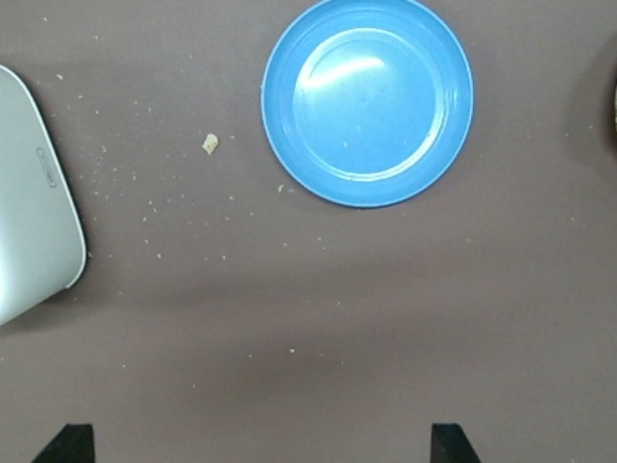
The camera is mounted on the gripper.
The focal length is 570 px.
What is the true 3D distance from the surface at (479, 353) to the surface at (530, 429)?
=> Approximately 4.1 inches
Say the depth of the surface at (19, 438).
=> Approximately 23.7 inches
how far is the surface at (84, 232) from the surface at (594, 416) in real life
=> Approximately 22.2 inches
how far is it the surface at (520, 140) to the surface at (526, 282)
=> Approximately 5.6 inches
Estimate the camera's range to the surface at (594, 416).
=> Approximately 24.0 inches
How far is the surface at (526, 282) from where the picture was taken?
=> Approximately 23.0 inches
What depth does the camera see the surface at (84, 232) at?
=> Approximately 22.3 inches
